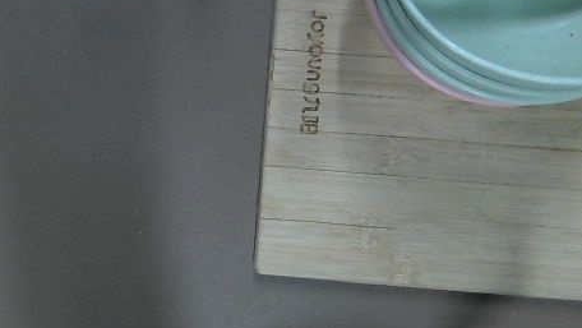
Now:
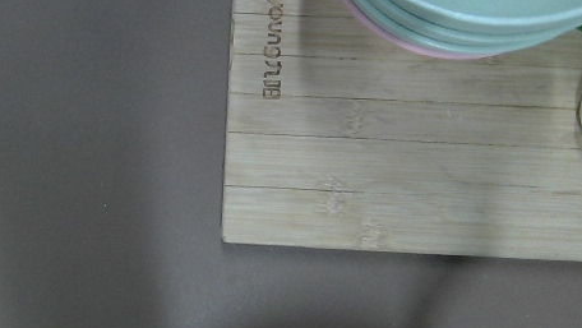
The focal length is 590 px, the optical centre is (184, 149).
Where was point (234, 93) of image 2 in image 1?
[272, 128]
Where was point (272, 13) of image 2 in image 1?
[312, 50]
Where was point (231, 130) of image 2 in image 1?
[268, 164]
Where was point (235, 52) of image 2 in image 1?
[274, 88]
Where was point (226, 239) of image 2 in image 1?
[259, 270]
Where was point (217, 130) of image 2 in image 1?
[253, 163]
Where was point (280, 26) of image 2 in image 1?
[319, 63]
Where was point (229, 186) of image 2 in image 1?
[264, 219]
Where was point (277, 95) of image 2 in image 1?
[315, 130]
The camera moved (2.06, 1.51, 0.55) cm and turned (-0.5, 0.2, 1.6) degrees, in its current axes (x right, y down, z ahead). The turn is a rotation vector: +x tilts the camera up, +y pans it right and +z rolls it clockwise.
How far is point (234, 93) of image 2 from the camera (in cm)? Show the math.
Same point in image 1: (272, 128)
Lens distortion: small
Without the rotation = (272, 128) rotated by (0.5, -0.2, -1.6) degrees = (269, 120)
Shift in x = 269 - 234 = 35 px
Pixels from centre = 269 - 184 = 85 px
Depth = (focal length * move right - pixels from centre * move ahead) / shift = (590 * 2.06 - 85 * 0.55) / 35 = (1215.4 - 46.75) / 35 = 1168.65 / 35 = 33.4 cm
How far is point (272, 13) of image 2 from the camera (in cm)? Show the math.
Same point in image 1: (312, 50)
Lens distortion: small
Without the rotation = (312, 50) rotated by (0.5, -0.2, -1.6) degrees = (307, 41)
Shift in x = 307 - 272 = 35 px
Pixels from centre = 307 - 184 = 123 px
Depth = (focal length * move right - pixels from centre * move ahead) / shift = (590 * 2.06 - 123 * 0.55) / 35 = (1215.4 - 67.65) / 35 = 1147.75 / 35 = 32.8 cm
